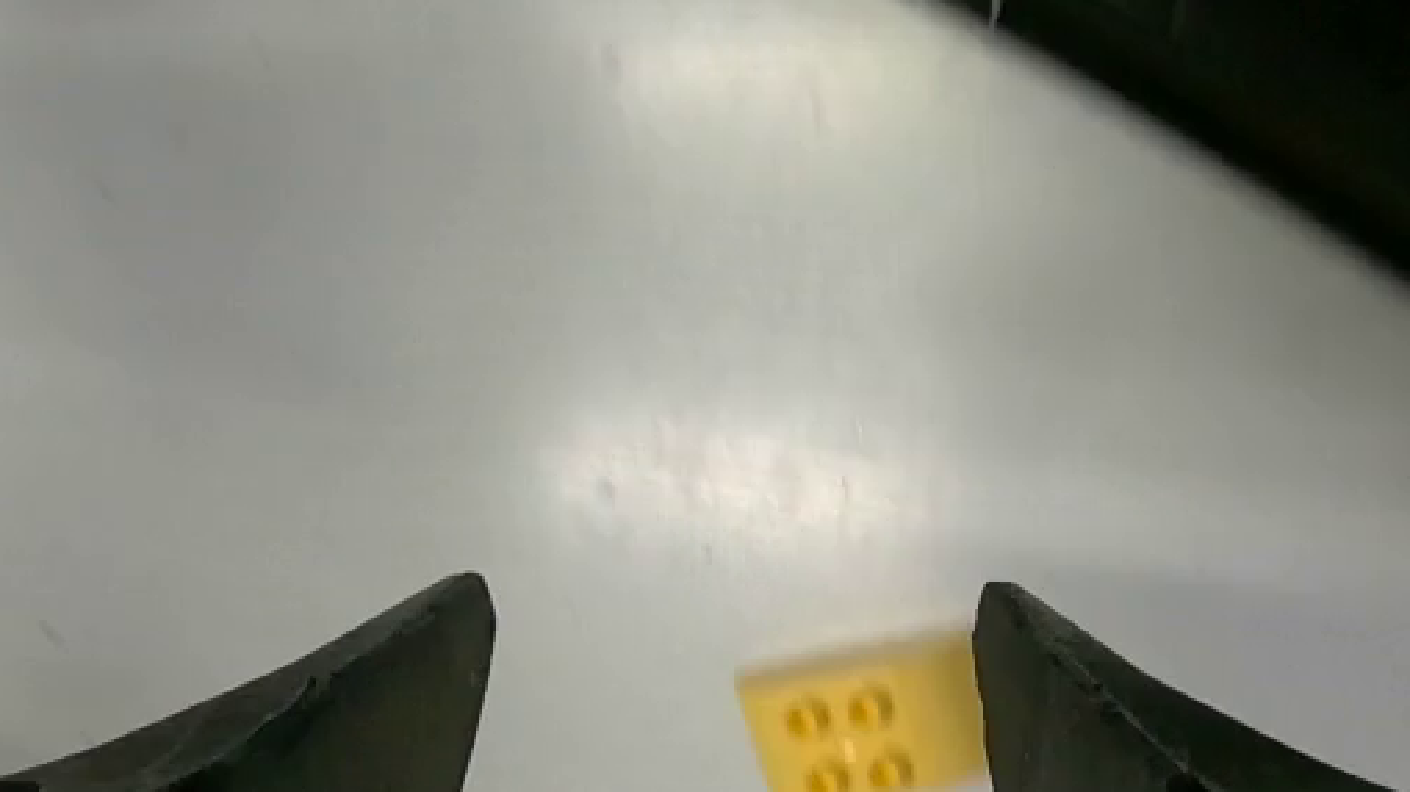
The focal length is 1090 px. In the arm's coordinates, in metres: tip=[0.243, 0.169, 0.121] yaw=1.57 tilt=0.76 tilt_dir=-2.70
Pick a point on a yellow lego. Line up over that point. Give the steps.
Yellow lego: at (876, 724)
Where the gripper would land: (927, 461)
Offset right in the image ≈ -0.006 m
Offset up in the image ≈ -0.058 m
Image right, in the arm's axes = (cos(yaw), sin(yaw)) = (cos(1.57), sin(1.57)) = (0.001, 1.000)
Image up, in the arm's axes = (-sin(yaw), cos(yaw)) = (-1.000, 0.001)
Move = offset right × image right + offset up × image up = -0.006 × (0.001, 1.000) + (-0.058) × (-1.000, 0.001) = (0.058, -0.006) m
New position = tip + move = (0.243, 0.169) + (0.058, -0.006) = (0.301, 0.163) m
Distance to move = √(0.058² + (-0.006)²) = 0.058 m
Lined up before the move (within 0.02 m)? 0.058 ≥ 0.02, so no
